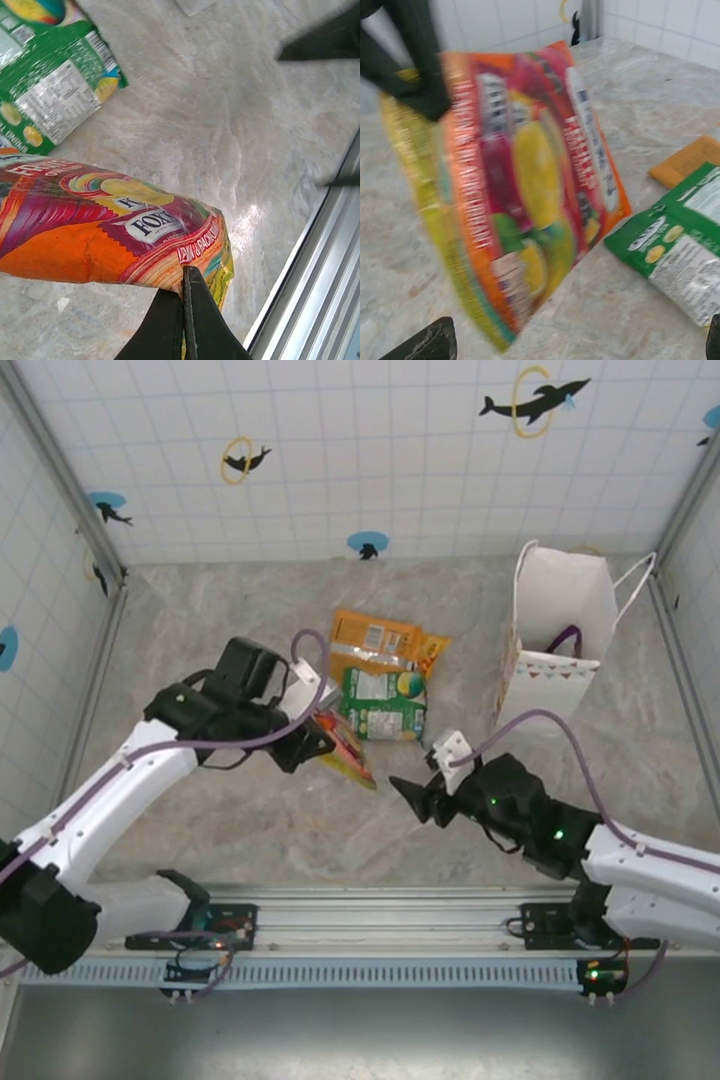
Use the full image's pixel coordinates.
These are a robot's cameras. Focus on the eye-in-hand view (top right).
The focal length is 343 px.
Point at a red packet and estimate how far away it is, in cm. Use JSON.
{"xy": [520, 182], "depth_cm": 15.5}
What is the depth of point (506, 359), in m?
0.253
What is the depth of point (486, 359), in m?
0.253
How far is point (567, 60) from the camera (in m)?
0.197
